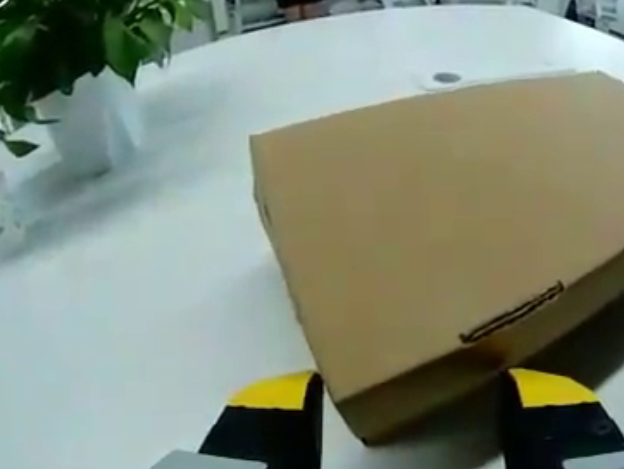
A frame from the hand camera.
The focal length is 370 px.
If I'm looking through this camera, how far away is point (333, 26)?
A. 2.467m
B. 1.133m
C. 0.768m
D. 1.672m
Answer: C
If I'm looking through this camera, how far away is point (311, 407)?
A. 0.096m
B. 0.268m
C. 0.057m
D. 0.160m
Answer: A
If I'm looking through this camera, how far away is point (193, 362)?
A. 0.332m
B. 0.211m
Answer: B
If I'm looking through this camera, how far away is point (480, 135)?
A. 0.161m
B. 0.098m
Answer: A
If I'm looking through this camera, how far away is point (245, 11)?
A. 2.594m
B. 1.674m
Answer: A
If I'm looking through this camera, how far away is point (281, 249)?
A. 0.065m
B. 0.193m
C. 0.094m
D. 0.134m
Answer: D
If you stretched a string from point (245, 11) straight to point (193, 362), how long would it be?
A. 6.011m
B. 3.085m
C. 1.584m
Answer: B
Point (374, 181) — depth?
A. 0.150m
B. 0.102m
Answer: A
